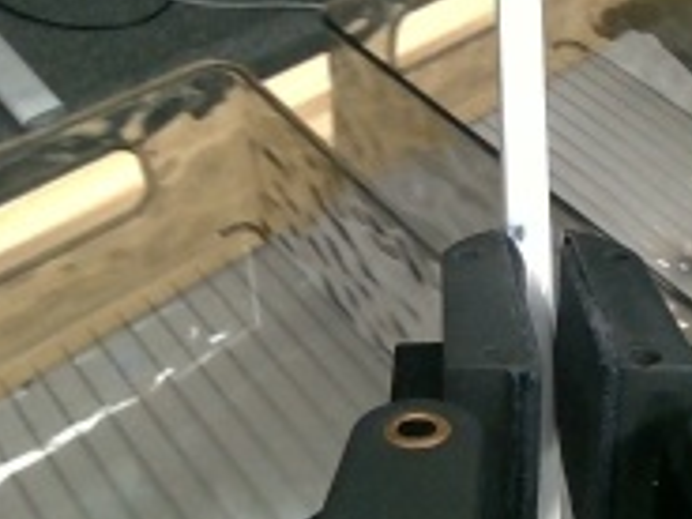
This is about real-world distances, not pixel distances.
The direct distance between pixel (566, 103) and pixel (637, 366) works out to 30.6 cm.
Comparing how far pixel (637, 366) and pixel (566, 103) are from the camera, the farther is pixel (566, 103).
Between pixel (310, 276) and pixel (483, 381), the one closer to the camera is pixel (483, 381).
From pixel (562, 58) to pixel (483, 381) it is 33.0 cm.
